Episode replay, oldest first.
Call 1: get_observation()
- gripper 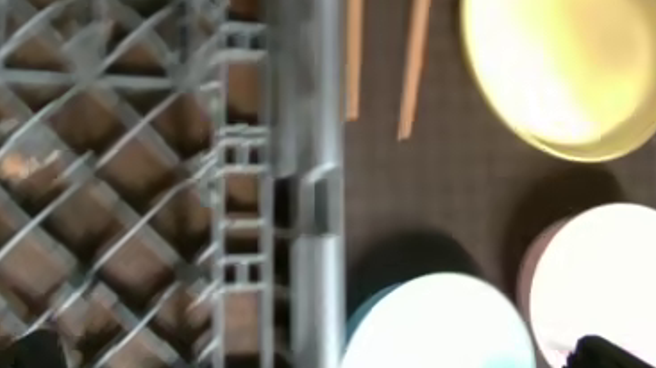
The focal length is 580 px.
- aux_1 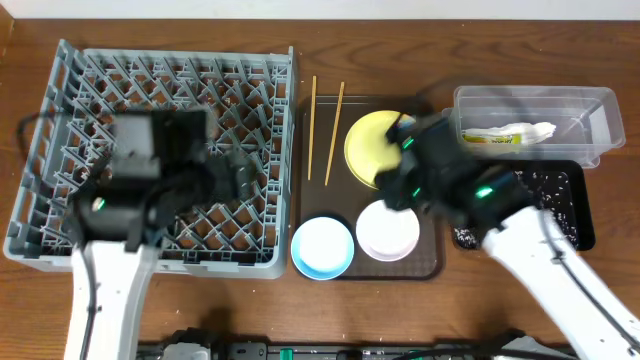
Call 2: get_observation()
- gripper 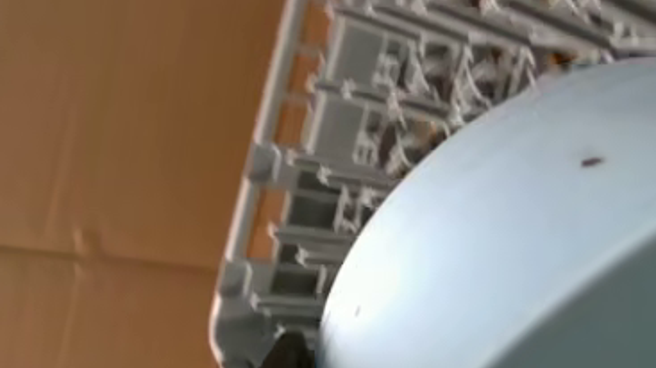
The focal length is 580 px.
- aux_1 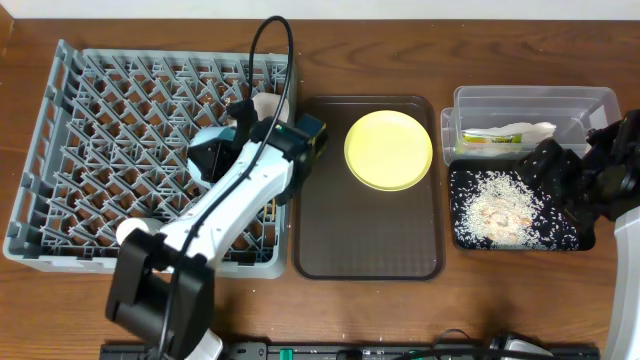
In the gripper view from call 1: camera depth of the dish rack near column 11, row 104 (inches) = 11.6
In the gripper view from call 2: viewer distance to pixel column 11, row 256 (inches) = 22.1
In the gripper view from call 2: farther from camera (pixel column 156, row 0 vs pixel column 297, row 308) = pixel column 156, row 0
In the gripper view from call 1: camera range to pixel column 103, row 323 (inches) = 12.3
